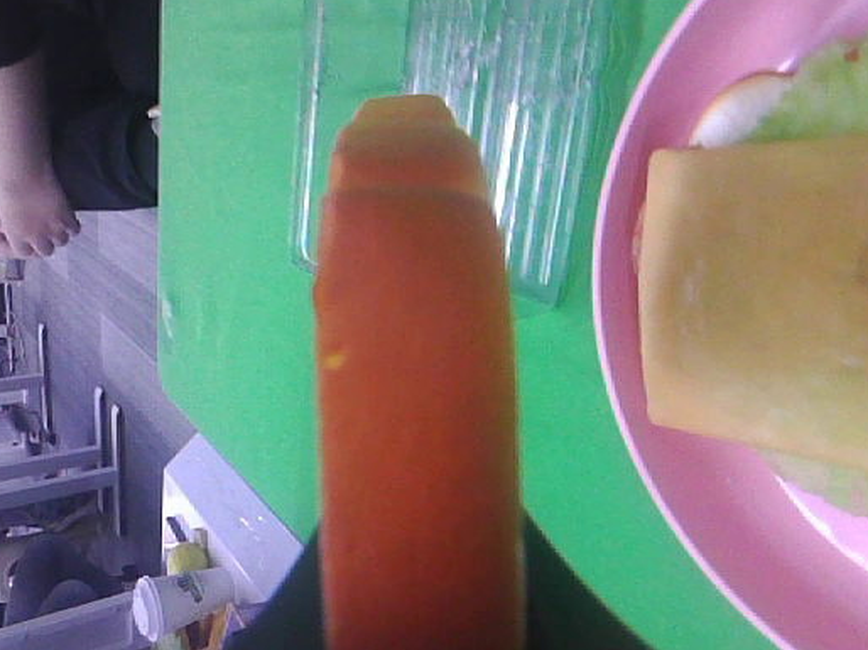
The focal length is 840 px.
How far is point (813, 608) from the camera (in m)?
0.228
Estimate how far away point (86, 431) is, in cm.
323.9
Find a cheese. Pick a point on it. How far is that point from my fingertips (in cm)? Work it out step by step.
Where the fingertips would meet: pixel (406, 570), depth ~ 12.0 cm
Cheese: pixel (794, 296), depth ~ 21.2 cm
Ahead = object depth - fingertip depth = 21.2 - 12.0 = 9.2 cm
Right of the fingertips ~ 9.7 cm
Down from the fingertips ~ -4.5 cm
Distance = sqrt(ahead**2 + right**2 + down**2) = sqrt(9.2**2 + 9.7**2 + (-4.5)**2) = 14.1 cm
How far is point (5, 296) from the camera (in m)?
3.907
